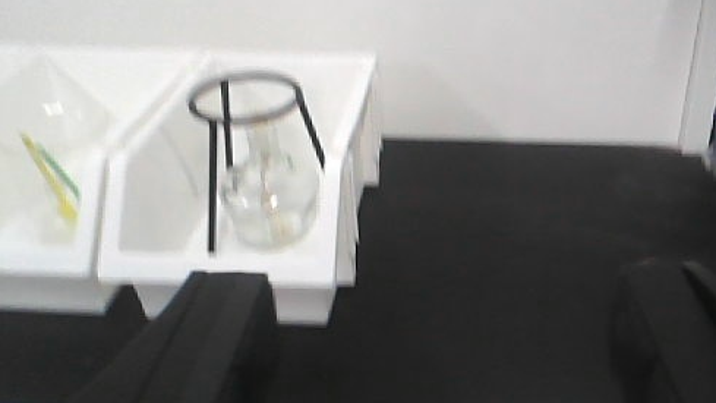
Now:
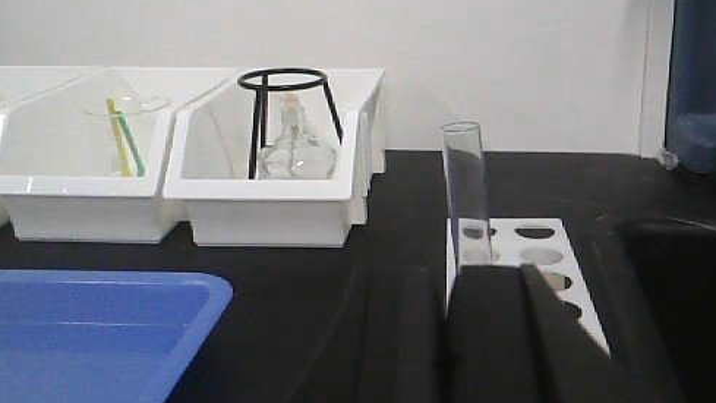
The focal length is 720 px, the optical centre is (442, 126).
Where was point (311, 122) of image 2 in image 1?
[285, 147]
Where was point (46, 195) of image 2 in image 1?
out of view
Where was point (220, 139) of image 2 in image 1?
[172, 172]
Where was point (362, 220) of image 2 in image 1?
[350, 281]
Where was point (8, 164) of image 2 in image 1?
out of view
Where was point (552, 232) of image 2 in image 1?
out of view
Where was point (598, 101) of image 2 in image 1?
[634, 84]
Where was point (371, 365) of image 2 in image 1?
on the gripper
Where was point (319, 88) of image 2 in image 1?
[292, 110]
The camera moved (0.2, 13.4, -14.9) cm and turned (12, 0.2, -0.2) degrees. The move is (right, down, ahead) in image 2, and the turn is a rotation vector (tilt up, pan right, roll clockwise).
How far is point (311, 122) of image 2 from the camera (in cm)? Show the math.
In image 1: (285, 147)
Lens distortion: small
Without the rotation = (285, 147) rotated by (-12, -0.2, 0.2) degrees = (277, 301)
Shift in y = 301 − 122 = 179 px
Pixels from centre = 301 − 126 = 175 px
Depth = (focal length × move down − pixels from centre × move ahead) / shift = (720 × 13.4 − 175 × (-14.9)) / 179 = (9648 − (-2607.5)) / 179 = 12255.5 / 179 = 68.5 cm
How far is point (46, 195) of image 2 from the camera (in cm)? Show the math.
In image 1: out of view, so can't triangulate
Depth by eye ≈ 59.9 cm
